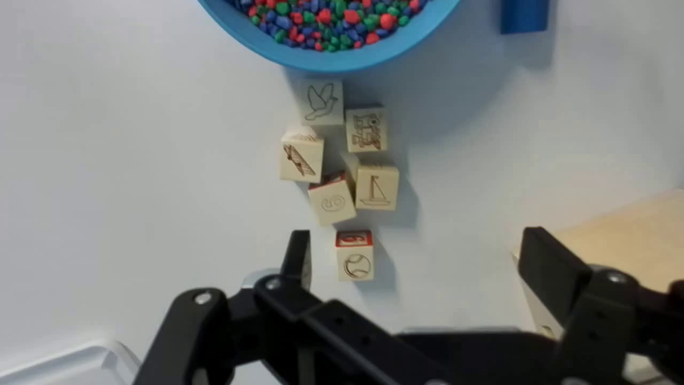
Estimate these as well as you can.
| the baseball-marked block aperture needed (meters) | 0.03 |
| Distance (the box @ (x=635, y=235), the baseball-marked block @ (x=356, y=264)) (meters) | 0.23 |
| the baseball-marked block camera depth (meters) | 0.31 |
